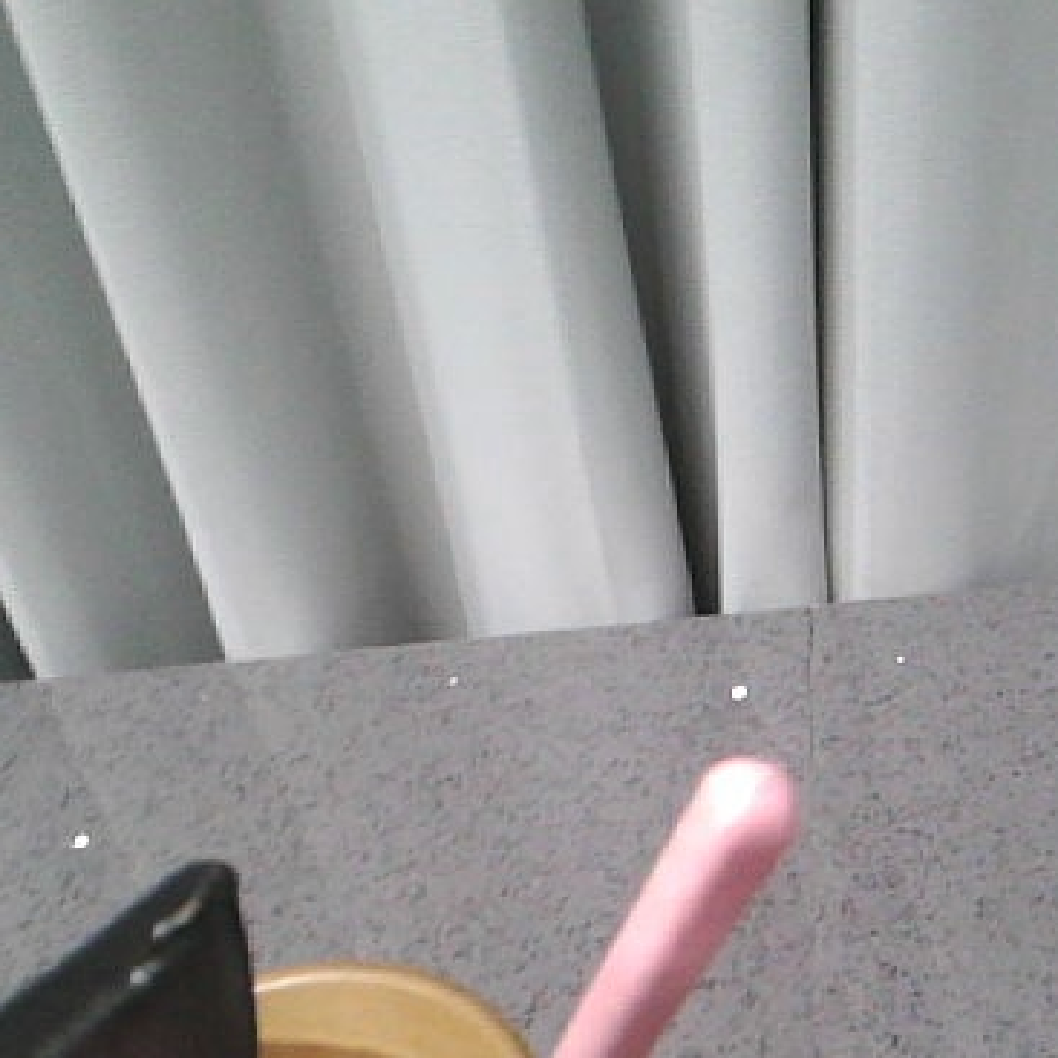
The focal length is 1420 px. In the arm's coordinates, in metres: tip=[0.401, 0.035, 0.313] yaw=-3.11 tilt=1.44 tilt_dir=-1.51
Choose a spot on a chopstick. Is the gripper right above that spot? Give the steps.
Chopstick: pixel (632, 1013)
Going straight down, the gripper lands at: (712, 953)
Offset right in the picture ≈ -0.011 m
Offset up in the picture ≈ 0.012 m, ignoring height (the point only appears below the landing spot because of the viewpoint)
Picture right, in the arm's axes = (cos(yaw), sin(yaw)) = (cos(-3.11), sin(-3.11)) = (-1.000, -0.032)
Picture up, in the arm's axes = (-sin(yaw), cos(yaw)) = (0.032, -1.000)
Move = offset right × picture right + offset up × picture up = -0.011 × (-1.000, -0.032) + 0.012 × (0.032, -1.000) = (0.011, -0.012) m
Target = tip + move = (0.401, 0.035) + (0.011, -0.012) = (0.412, 0.023) m
Distance to move = √(0.011² + (-0.012)²) = 0.016 m
Lined up (within 0.02 m)? 0.016 < 0.02, so yes
